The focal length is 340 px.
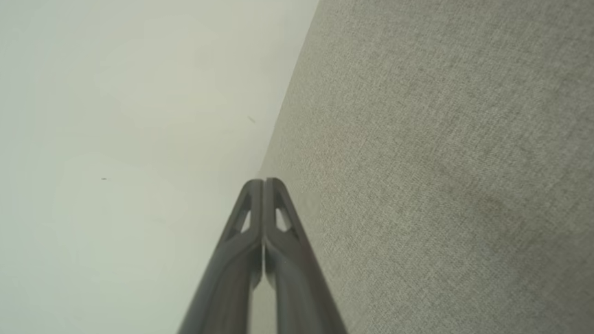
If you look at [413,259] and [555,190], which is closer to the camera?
[555,190]

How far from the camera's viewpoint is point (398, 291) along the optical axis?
0.629 ft

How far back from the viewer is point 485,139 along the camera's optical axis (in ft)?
0.536

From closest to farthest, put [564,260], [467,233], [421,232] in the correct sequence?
[564,260] < [467,233] < [421,232]

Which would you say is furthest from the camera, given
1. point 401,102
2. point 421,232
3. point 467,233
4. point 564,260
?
point 401,102

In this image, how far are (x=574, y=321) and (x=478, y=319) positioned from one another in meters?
0.037

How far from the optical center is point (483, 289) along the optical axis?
14.9 centimetres

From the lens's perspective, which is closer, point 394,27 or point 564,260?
point 564,260

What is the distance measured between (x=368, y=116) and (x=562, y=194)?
0.142 meters

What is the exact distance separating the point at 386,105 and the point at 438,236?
102 mm

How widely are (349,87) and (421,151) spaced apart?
11.0cm

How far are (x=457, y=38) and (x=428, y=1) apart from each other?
0.150 feet

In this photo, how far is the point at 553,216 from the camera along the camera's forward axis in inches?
5.18

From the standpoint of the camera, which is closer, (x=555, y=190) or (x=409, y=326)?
(x=555, y=190)

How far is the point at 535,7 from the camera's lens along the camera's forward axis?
0.508 ft

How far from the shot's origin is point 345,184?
0.866ft

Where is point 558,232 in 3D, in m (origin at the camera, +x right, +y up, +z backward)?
(0.098, -0.025, -0.129)

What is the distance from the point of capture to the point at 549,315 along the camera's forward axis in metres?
0.126

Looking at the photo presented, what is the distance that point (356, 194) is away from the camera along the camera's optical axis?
0.247 m

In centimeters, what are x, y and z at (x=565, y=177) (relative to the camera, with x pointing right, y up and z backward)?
(10.1, -0.4, -13.1)

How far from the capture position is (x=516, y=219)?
14.4 centimetres

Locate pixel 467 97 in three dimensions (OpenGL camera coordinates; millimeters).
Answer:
(86, 35, -178)

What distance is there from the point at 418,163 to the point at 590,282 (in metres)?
0.097
